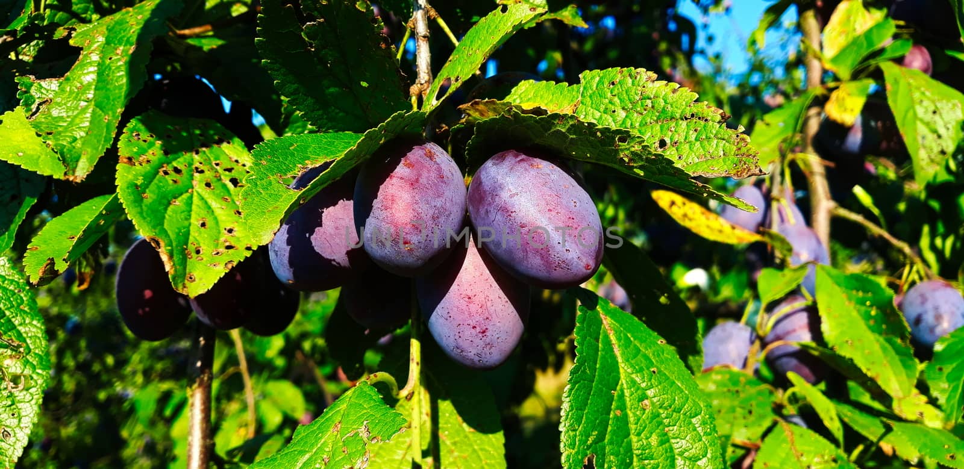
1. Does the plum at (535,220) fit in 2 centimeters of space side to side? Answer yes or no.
no
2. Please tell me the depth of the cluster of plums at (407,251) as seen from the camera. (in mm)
200 millimeters
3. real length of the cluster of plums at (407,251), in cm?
14.5 centimeters
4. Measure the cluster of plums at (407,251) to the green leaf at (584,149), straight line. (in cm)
5.7 centimeters
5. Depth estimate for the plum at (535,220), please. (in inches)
7.9 inches
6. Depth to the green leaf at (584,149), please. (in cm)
20.4 centimeters
